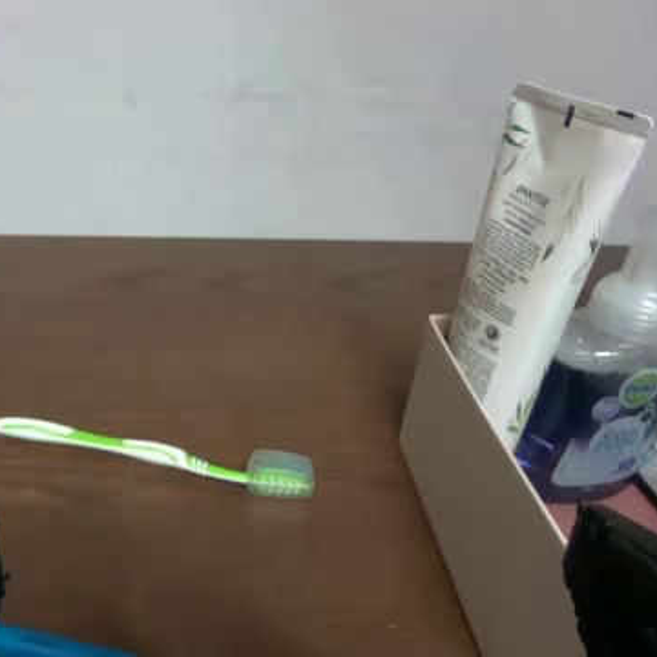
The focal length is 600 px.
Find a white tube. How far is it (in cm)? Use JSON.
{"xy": [573, 139], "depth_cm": 23.6}
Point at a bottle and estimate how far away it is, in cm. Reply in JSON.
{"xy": [626, 354], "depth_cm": 28.2}
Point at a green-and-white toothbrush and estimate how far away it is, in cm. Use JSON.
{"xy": [278, 477], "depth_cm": 31.9}
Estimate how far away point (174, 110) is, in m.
0.543
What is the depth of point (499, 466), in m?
0.237
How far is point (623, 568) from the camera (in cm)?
7.5
